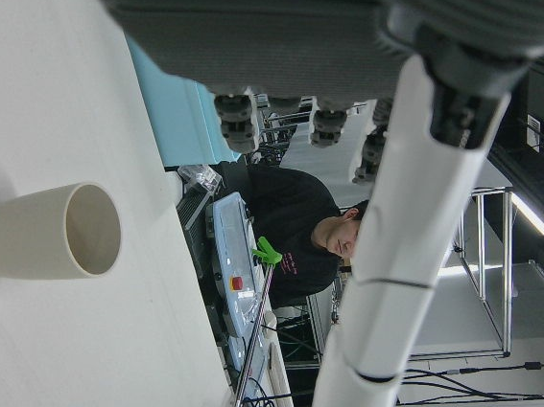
camera range to the point at (43, 192) - 0.356 m
3D distance between the point at (43, 192) and the point at (407, 122) - 0.345 m
the point at (516, 400) camera depth - 0.795 m
the point at (407, 122) distance from lens - 0.079 m
